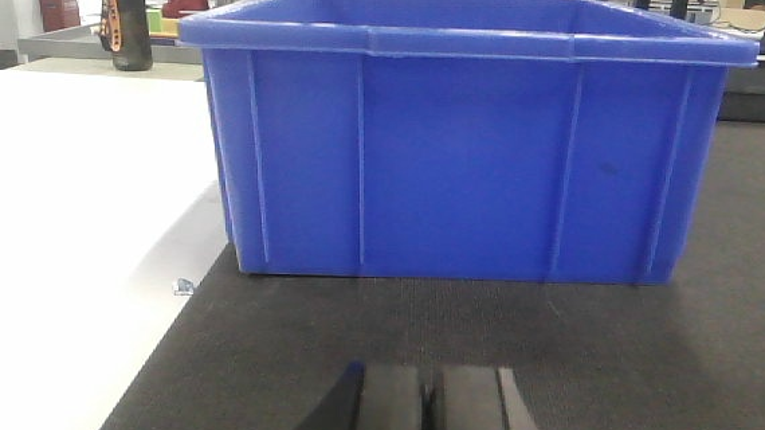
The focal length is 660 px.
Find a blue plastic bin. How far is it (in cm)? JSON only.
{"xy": [455, 151], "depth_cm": 42.7}
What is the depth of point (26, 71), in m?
1.496
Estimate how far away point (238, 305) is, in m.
0.436
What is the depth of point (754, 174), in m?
0.755
